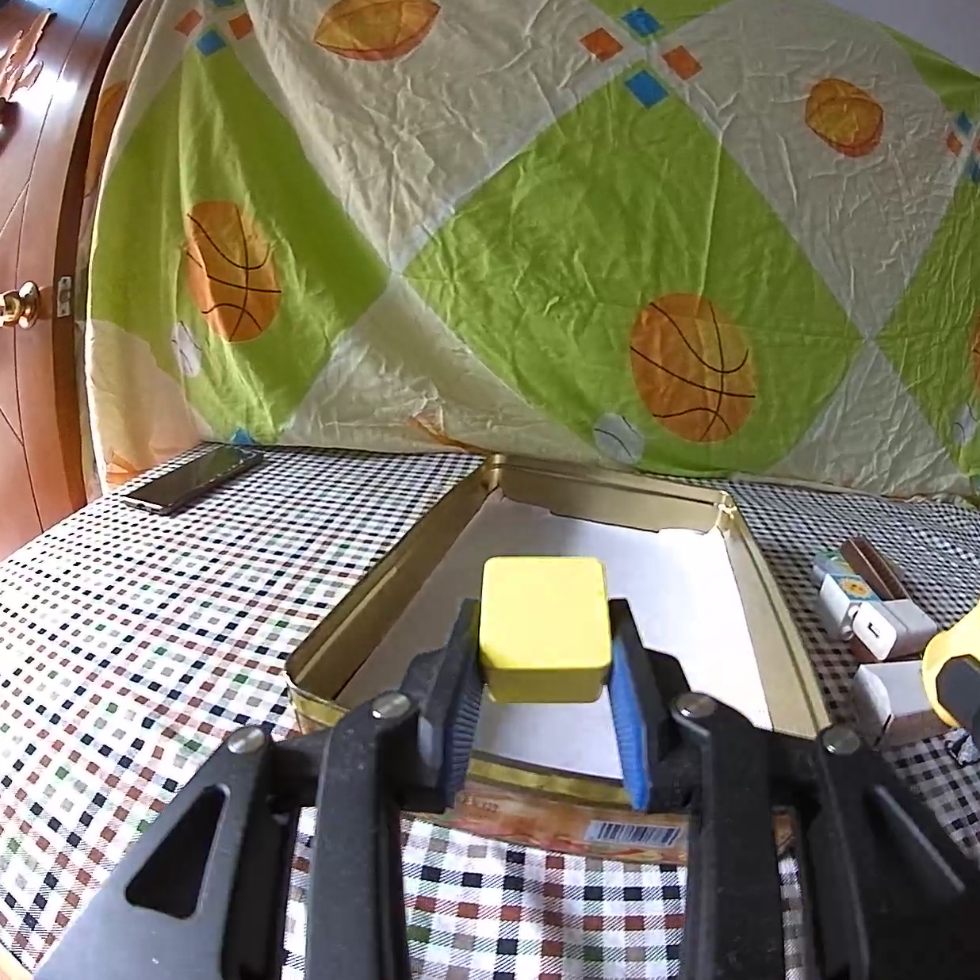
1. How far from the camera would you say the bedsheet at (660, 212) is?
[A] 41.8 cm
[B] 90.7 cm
A
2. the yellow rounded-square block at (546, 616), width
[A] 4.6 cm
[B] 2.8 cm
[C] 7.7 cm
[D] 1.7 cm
B
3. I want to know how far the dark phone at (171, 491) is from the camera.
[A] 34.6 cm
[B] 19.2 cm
A
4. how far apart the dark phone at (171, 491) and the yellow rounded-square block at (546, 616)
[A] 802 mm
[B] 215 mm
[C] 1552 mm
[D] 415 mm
D
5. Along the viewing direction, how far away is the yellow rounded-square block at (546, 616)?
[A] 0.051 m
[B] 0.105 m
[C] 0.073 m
B
